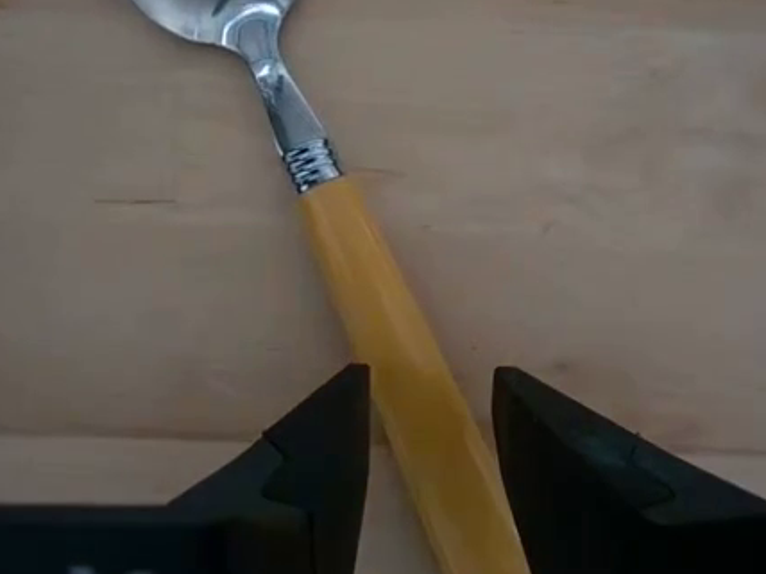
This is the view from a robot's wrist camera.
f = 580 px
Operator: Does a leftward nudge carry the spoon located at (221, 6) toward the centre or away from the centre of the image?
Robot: away from the centre
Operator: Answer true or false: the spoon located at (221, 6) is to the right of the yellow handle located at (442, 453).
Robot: false
